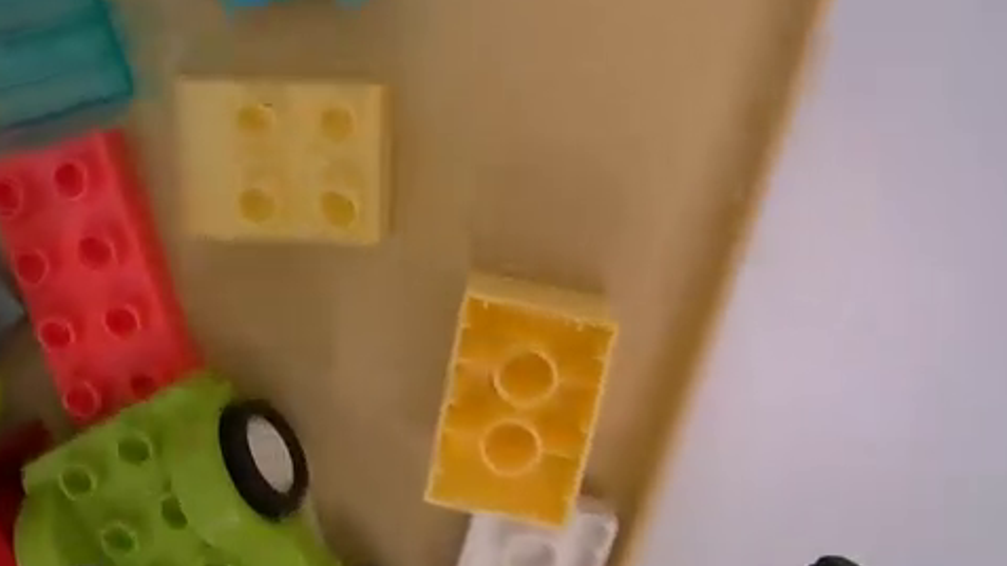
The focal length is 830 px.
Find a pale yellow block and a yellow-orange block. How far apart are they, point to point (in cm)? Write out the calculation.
Pale yellow block: at (281, 163), depth: about 16.5 cm
Yellow-orange block: at (522, 395), depth: about 17.1 cm
Gap in the image plane: about 6.8 cm
Depth gap = 17.1 - 16.5 = 0.6 cm
Distance = sqrt(gap in the image plane^2 + depth gap^2) = sqrt(6.8^2 + 0.6^2) = 6.8 cm
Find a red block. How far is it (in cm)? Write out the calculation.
Location: (89, 271)
Edges: (24, 296), (160, 249)
Size in the image = sqrt((160 - 24)^2 + (296 - 249)^2) = 144 px
Physical size: about 3.2 cm
Distance = focal length * physical size / size in the image = 830 * 3.2 / 144 = 18.4 cm
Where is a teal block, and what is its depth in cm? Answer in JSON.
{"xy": [32, 36], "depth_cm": 16.5}
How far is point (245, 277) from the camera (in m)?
0.192
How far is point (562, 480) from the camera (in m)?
0.175
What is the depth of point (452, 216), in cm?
18.3
